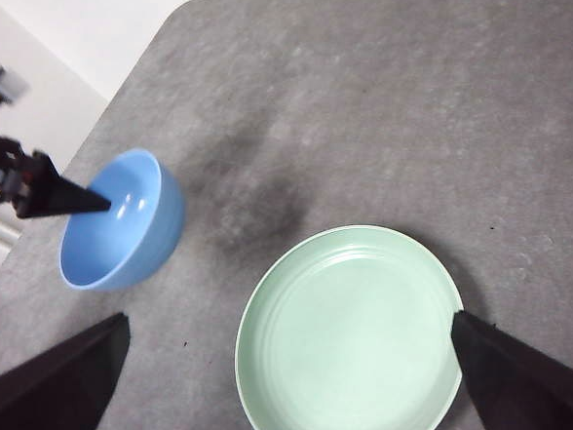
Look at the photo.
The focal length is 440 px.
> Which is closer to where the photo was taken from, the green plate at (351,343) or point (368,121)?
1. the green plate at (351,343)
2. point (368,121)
1.
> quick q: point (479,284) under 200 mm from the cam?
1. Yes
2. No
2.
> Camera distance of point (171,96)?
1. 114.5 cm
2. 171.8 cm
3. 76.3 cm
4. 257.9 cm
3.
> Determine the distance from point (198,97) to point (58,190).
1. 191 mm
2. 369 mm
2.
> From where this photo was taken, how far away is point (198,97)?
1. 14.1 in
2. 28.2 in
2.
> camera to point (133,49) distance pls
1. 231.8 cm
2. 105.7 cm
2.
